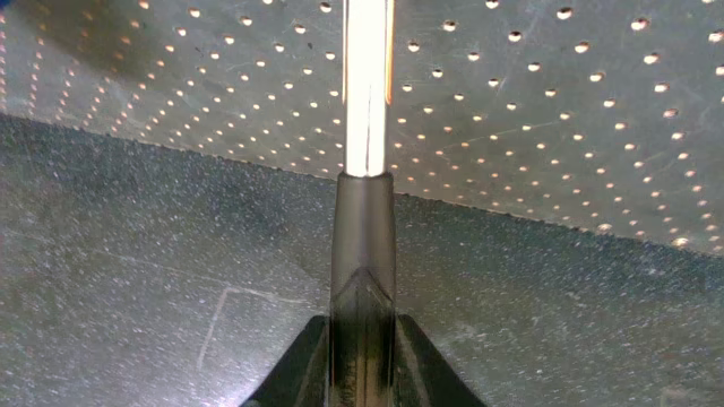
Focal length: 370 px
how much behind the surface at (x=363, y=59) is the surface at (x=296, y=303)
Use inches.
7.3 inches
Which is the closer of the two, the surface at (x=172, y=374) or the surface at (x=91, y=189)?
the surface at (x=172, y=374)
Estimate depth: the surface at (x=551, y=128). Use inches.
7.3 inches
